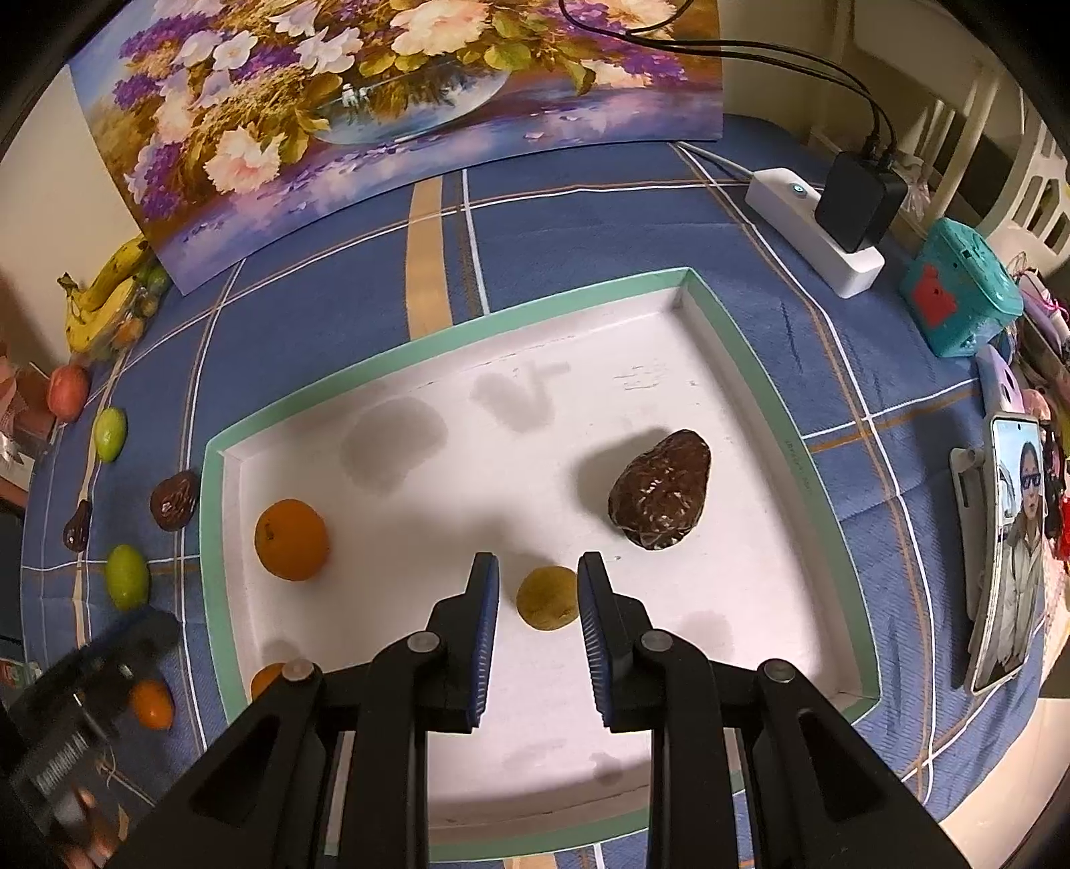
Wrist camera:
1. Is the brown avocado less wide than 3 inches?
yes
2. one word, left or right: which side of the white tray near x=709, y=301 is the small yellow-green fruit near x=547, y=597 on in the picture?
left
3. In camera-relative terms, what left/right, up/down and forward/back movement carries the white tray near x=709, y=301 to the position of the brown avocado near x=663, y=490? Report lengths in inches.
left by 1.6 inches, down by 3.5 inches, back by 1.3 inches
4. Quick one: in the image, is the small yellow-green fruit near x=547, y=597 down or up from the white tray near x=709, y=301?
down
